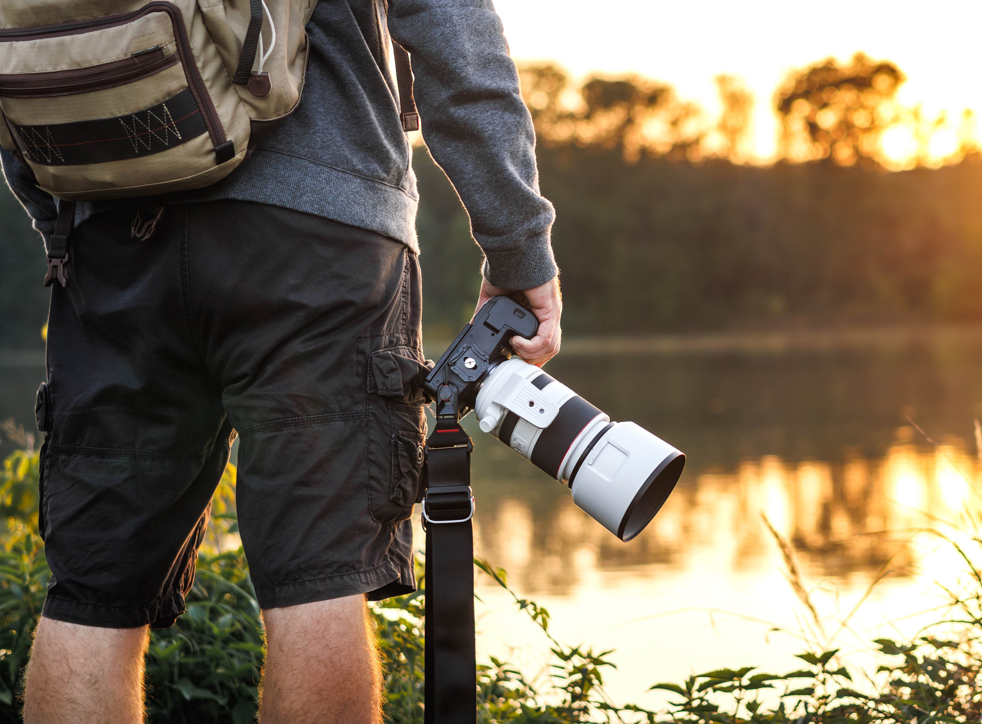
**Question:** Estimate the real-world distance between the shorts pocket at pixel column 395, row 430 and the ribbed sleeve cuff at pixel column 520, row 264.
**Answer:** 0.2m.

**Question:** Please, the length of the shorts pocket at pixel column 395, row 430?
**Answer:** 0.2m.

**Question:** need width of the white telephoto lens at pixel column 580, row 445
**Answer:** 0.1m.

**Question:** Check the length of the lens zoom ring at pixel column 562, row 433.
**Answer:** 0.1m.

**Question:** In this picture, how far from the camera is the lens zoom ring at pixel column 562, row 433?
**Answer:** 1.6m.

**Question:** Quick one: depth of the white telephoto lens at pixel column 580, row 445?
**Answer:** 1.6m.

